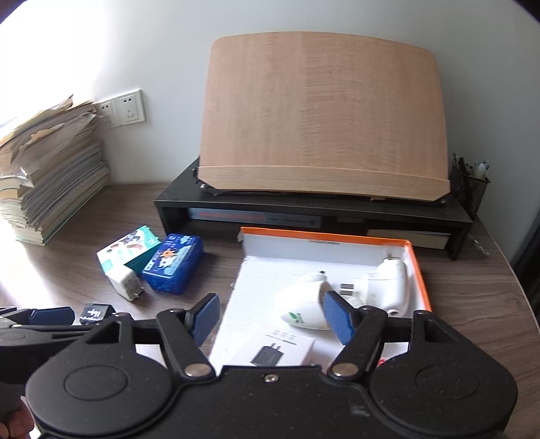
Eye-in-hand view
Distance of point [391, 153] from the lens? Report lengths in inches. 12.8 inches
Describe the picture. A black gripper reaches over a wooden desk holding a white tray with orange edges and several white items in it, a few small packages, a stack of papers, and a black riser with a wooden board on top.
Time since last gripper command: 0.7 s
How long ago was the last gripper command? The last gripper command was 0.7 s ago.
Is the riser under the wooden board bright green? No, the riser under the wooden board is black.
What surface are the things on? They are on a dark brown wood-grain tabletop.
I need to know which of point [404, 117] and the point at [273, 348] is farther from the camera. point [404, 117]
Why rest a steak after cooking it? Resting helps the meat hold on to its juices when it is cut.
